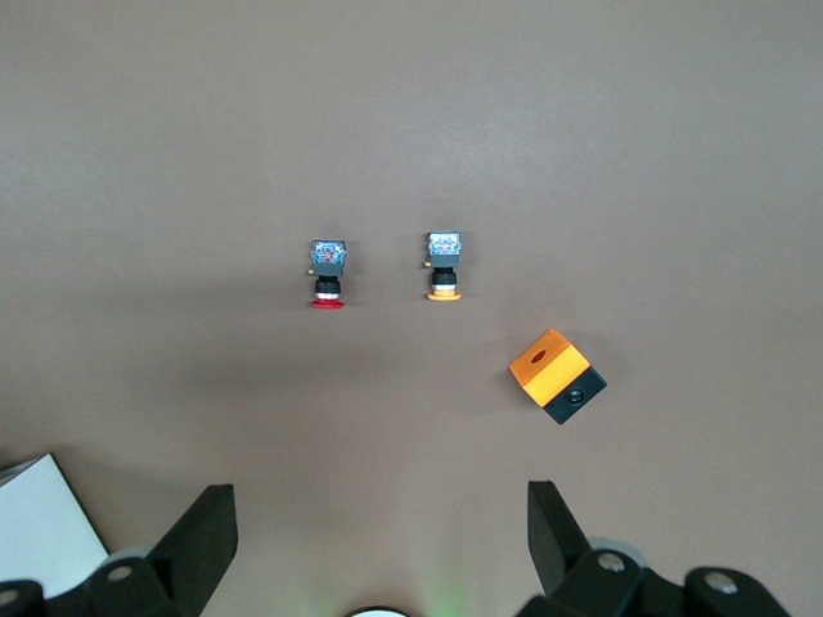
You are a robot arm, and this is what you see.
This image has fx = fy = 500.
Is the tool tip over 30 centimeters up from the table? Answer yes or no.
yes
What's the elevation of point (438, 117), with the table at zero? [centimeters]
around 0.0 centimeters
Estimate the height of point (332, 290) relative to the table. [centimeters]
around 2.7 centimeters
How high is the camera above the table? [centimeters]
around 58.5 centimeters
